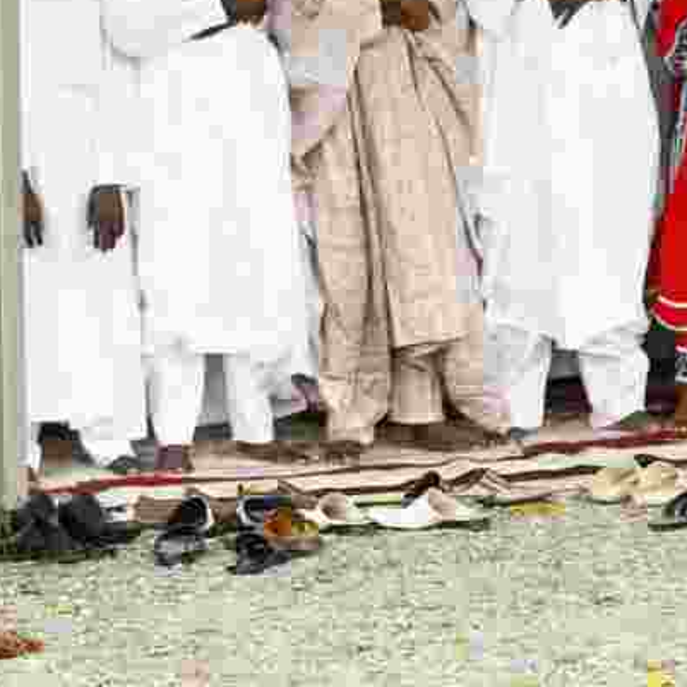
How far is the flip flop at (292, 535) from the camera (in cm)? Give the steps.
Opposite edges: (261, 532), (320, 532)
Actual span ≈ 16.5 cm
Apparent span = 320 − 261 = 59 px
Focal length ≈ 2830 px
Distance from the camera = focal length × actual span / apparent span = 2830 × 16.5 / 59 = 791.4 cm
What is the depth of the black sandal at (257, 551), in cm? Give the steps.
Opposite edges: (232, 550), (291, 551)
Actual span ≈ 16.4 cm
Apparent span = √((291 − 232)² + (551 − 550)²) = 59 px
Distance from the camera = focal length × actual span / apparent span = 2830 × 16.4 / 59 = 786.6 cm
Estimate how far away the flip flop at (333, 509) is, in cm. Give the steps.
Opposite edges: (304, 514), (366, 510)
Actual span ≈ 18.2 cm
Apparent span = √((366 − 304)² + (514 − 510)²) = 62 px
Distance from the camera = focal length × actual span / apparent span = 2830 × 18.2 / 62 = 830.7 cm
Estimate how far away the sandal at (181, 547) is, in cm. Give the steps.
Opposite edges: (153, 549), (207, 549)
Actual span ≈ 15.1 cm
Apparent span = 207 − 153 = 54 px
Distance from the camera = focal length × actual span / apparent span = 2830 × 15.1 / 54 = 791.4 cm
